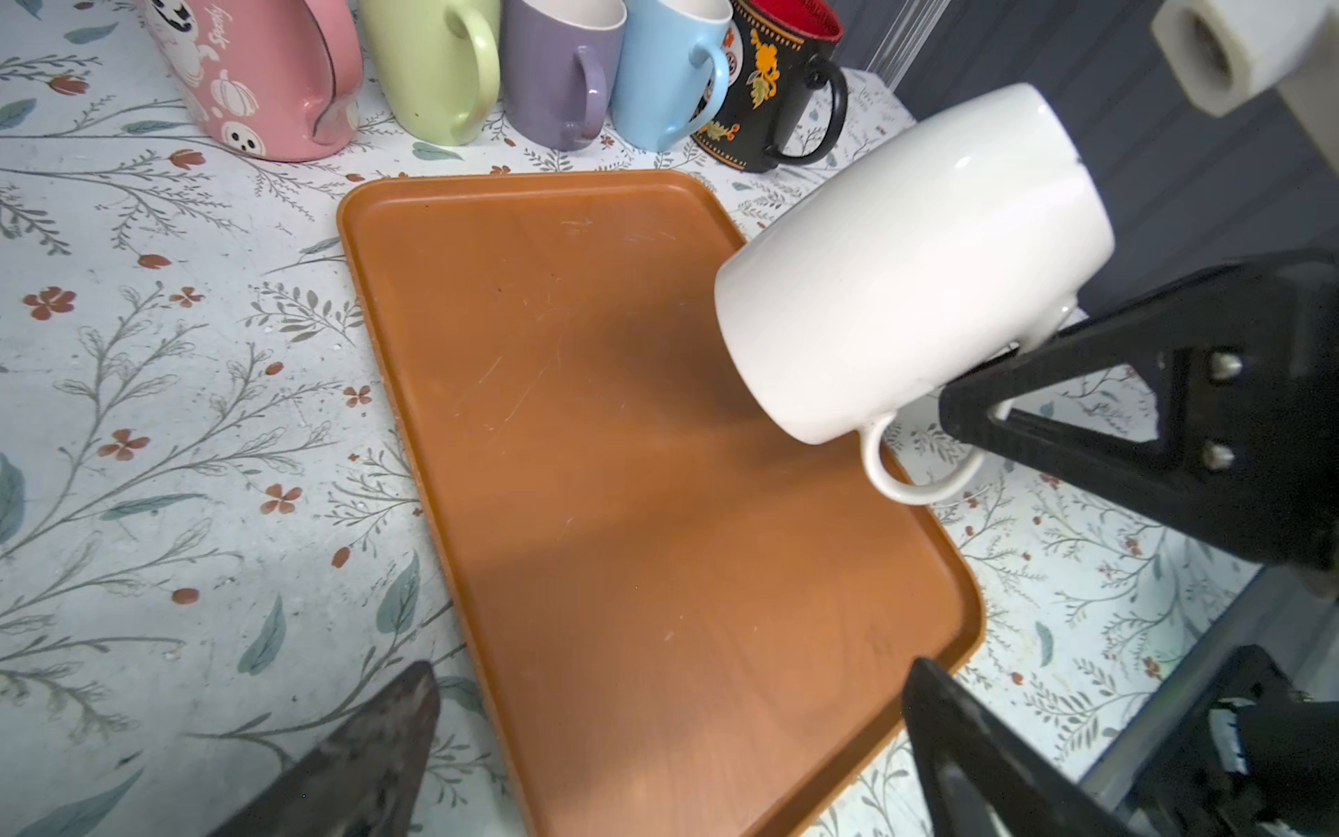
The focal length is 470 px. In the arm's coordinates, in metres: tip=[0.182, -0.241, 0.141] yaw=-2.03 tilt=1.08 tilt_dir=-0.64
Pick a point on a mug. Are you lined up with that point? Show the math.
Mug: at (912, 276)
Going straight down, the gripper lands at: (570, 724)
Error right in the picture ≈ 0.063 m
Error up in the picture ≈ 0.096 m
Picture right, in the arm's axes = (cos(yaw), sin(yaw)) = (cos(-2.03), sin(-2.03)) = (-0.443, -0.896)
Picture up, in the arm's axes = (-sin(yaw), cos(yaw)) = (0.896, -0.443)
Move = error right × picture right + error up × picture up = 0.063 × (-0.443, -0.896) + 0.096 × (0.896, -0.443) = (0.058, -0.099) m
Target = tip + move = (0.182, -0.241) + (0.058, -0.099) = (0.240, -0.340) m
Distance to move = √(0.058² + (-0.099)²) = 0.115 m
Lined up (within 0.02 m)? 0.115 ≥ 0.02, so no
